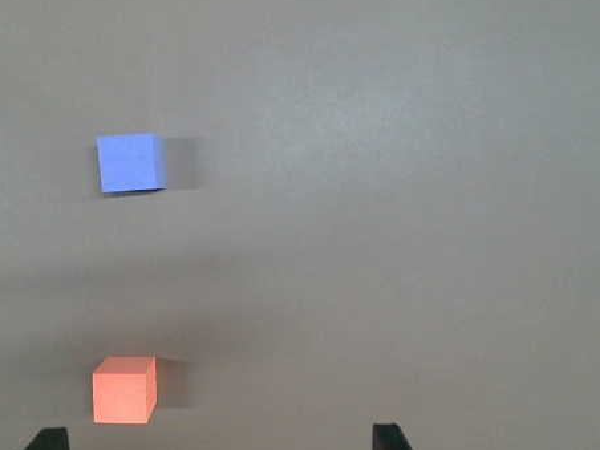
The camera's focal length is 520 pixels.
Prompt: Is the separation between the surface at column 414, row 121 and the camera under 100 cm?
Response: Yep

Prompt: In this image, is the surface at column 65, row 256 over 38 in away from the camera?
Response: Nope

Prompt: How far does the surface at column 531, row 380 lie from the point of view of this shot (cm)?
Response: 66.5 cm

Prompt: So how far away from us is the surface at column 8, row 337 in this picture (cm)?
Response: 61.0 cm

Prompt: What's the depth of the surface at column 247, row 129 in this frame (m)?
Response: 0.609 m

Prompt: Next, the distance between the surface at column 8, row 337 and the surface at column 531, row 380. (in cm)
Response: 66.3 cm

